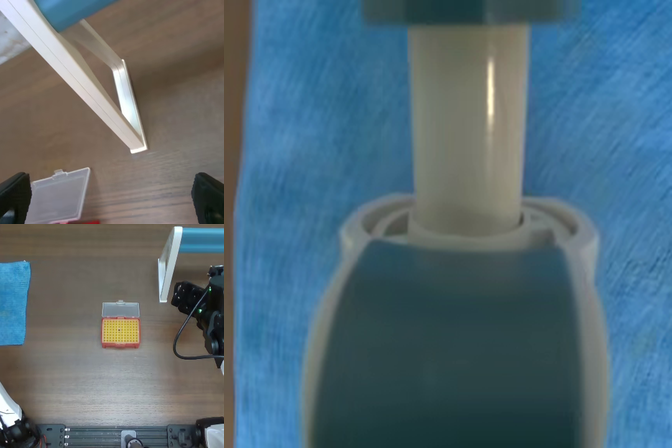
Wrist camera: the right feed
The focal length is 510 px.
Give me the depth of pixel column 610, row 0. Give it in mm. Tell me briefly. Roughly 159 millimetres from the viewpoint.
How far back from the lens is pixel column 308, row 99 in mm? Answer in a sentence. It's roughly 187 millimetres from the lens.
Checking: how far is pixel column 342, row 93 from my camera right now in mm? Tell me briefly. Close to 184 millimetres.
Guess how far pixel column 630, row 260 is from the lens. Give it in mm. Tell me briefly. Looks like 177 millimetres.
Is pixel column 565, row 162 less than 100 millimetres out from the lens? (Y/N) N
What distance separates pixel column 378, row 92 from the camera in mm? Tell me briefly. Close to 180 millimetres.
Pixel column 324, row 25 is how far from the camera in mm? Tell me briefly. Somewhere near 179 millimetres.
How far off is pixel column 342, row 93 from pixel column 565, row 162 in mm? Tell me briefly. Somewhere around 83 millimetres.
